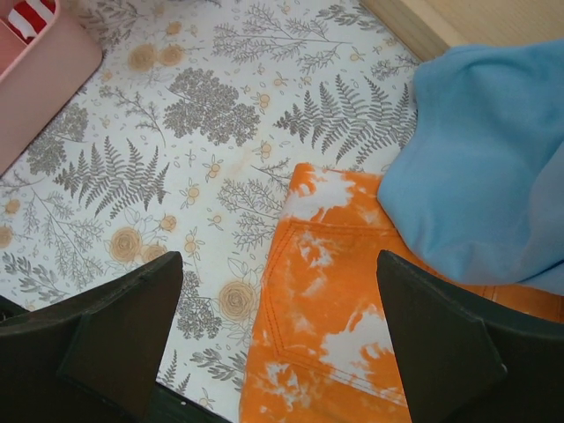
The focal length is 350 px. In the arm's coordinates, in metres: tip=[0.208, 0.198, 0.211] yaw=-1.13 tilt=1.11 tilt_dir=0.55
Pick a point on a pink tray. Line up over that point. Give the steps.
Pink tray: at (41, 72)
Going straight down, the gripper lands at: (322, 277)
Gap right in the image ≈ -0.310 m
Gap up in the image ≈ 0.230 m
Image right, in the arm's axes = (cos(yaw), sin(yaw)) = (cos(-1.13), sin(-1.13)) = (0.427, -0.904)
Image up, in the arm's axes = (-sin(yaw), cos(yaw)) = (0.904, 0.427)
Move = gap right · image right + gap up · image up = -0.310 · (0.427, -0.904) + 0.230 · (0.904, 0.427) = (0.076, 0.378) m
Goal = tip + move = (0.208, 0.198) + (0.076, 0.378) = (0.284, 0.576) m
Length of the move = √(0.076² + 0.378²) = 0.386 m
Lined up to begin with (within 0.02 m)? 0.386 ≥ 0.02, so no
